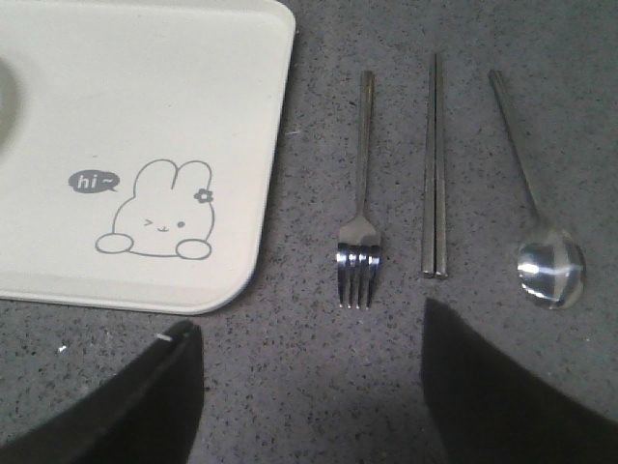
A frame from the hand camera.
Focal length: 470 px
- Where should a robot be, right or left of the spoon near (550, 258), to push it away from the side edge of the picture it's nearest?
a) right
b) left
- a
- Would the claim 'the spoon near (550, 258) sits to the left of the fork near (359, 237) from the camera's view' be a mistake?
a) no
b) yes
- b
